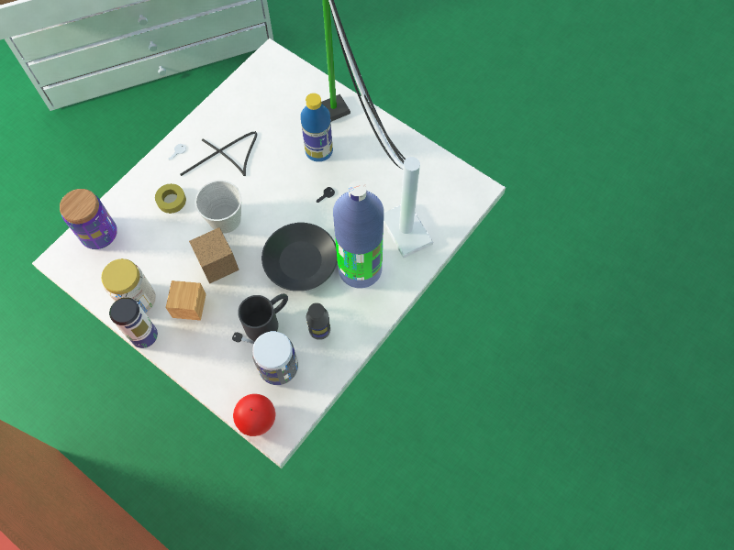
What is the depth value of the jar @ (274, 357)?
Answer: Roughly 4.4 ft from the viewpoint.
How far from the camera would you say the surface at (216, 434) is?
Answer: It's about 6.9 ft away.
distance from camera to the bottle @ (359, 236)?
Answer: The depth is 4.2 ft.
